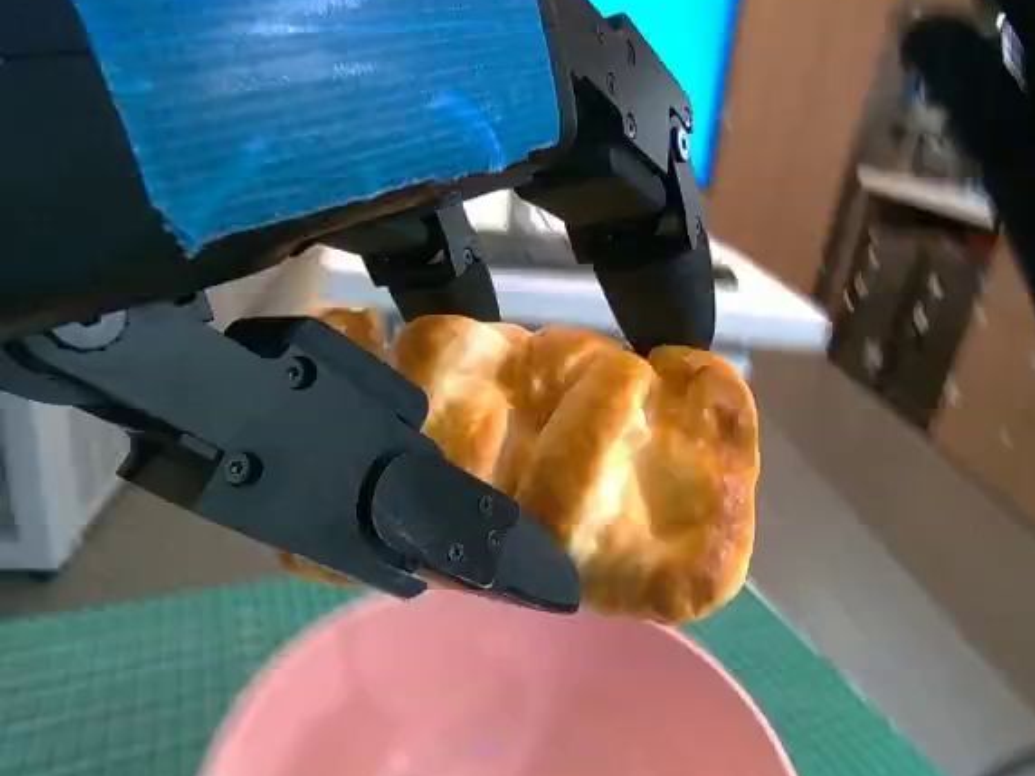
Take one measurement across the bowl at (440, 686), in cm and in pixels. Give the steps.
Real span ≈ 18.7 cm
Edge pixels: (246, 687), (739, 687)
Span in pixels = 739 - 246 = 493 px
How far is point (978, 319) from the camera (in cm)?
237.7
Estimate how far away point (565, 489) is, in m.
0.134
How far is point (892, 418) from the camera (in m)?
2.745
